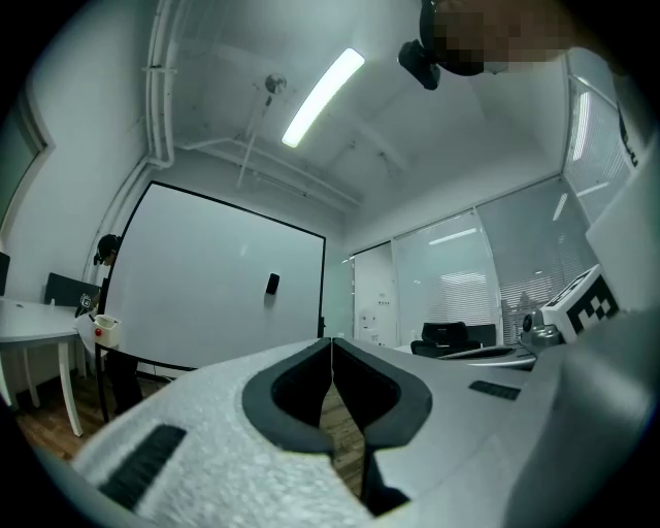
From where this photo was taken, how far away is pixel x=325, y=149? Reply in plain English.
The range from the camera to pixel x=325, y=149 is 84.5 in.
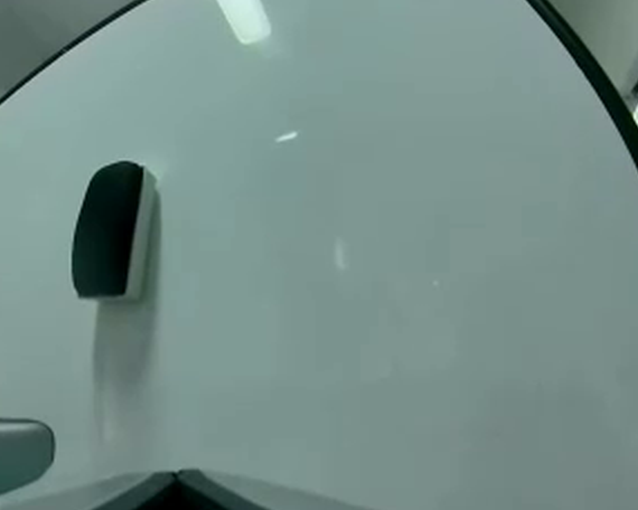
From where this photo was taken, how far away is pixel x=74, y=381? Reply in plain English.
The range from the camera to pixel x=74, y=381 is 8.3 in.
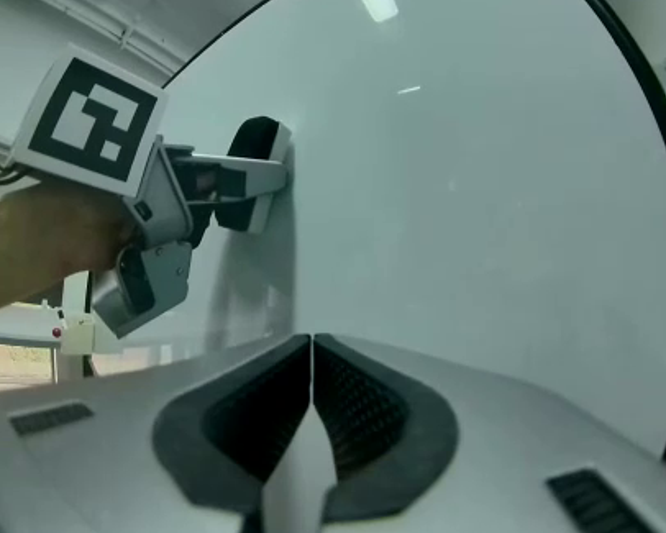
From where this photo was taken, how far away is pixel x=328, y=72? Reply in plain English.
The range from the camera to pixel x=328, y=72 is 8.1 in.
